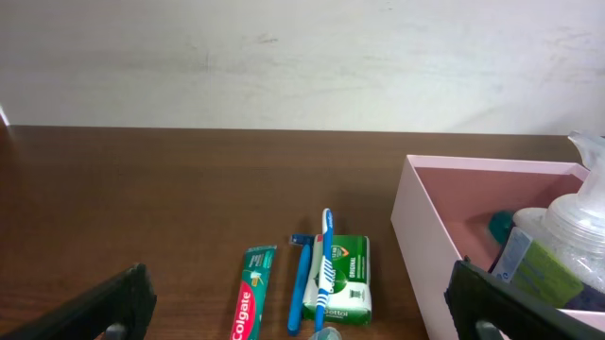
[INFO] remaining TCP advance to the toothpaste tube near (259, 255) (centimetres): 17.1
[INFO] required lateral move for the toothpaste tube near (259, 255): left
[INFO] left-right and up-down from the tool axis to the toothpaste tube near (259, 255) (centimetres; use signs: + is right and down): (-4.4, 14.1)
